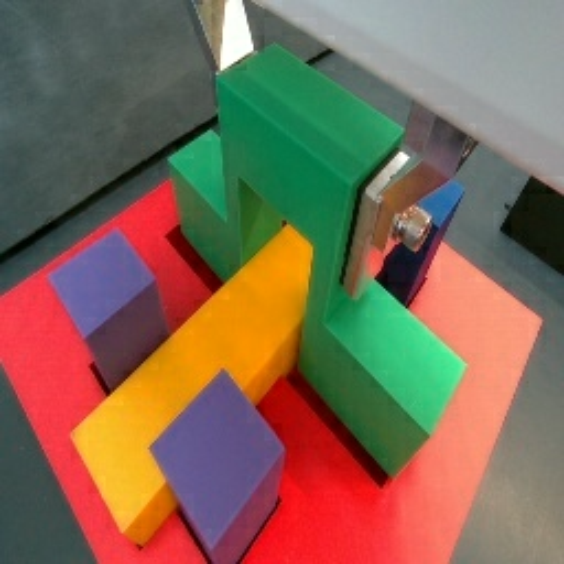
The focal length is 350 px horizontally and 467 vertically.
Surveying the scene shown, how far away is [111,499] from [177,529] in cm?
3.3

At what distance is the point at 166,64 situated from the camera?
336 mm

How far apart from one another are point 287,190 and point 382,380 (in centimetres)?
6.5

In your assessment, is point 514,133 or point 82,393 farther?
point 82,393

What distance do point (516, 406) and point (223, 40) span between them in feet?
0.822

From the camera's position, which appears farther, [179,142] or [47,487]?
[179,142]

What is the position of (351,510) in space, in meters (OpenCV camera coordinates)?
(0.033, 0.073, 0.149)

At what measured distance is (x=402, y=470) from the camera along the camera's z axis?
158mm

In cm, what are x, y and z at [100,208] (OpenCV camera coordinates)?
(-15.5, -5.1, 30.5)

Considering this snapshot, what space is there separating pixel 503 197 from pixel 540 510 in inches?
8.89

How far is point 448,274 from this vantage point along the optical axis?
0.217 metres

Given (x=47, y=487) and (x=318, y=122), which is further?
(x=47, y=487)

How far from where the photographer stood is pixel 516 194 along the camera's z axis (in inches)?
13.53

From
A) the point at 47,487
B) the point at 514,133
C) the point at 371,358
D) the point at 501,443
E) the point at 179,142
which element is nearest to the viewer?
the point at 514,133

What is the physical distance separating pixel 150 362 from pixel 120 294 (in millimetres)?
28

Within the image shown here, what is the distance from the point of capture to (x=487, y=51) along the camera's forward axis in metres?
0.056

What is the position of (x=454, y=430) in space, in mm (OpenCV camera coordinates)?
(89, 54, 169)

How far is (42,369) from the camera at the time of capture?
0.171 m

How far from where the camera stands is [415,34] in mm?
63

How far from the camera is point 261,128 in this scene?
0.120m

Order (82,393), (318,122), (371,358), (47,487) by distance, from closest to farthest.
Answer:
(318,122) < (371,358) < (82,393) < (47,487)

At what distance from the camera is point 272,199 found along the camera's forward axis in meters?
0.133

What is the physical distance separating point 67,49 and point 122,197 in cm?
9.9
